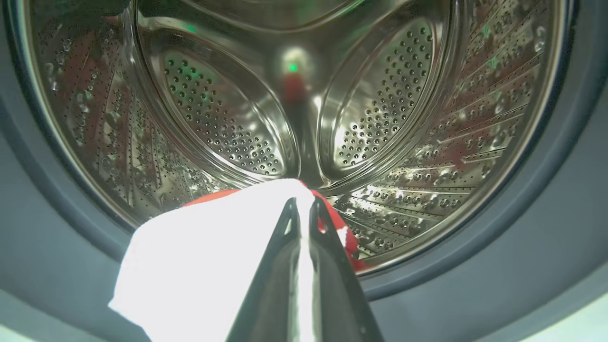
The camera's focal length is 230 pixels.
How far into the scene is the spot at pixel 449,288, counting from the camera? [cm] Answer in JSON.
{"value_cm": 15}
Next, the distance between the spot at pixel 61,299 and the spot at pixel 449,288. [cm] Answer in JSON.
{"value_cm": 24}
Distance of the spot at pixel 61,299 from the lens? [cm] Answer in JSON.
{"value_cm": 12}
Please estimate how far the spot at pixel 534,308 lies from the spot at pixel 51,298. [cm] Answer in JSON.
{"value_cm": 26}
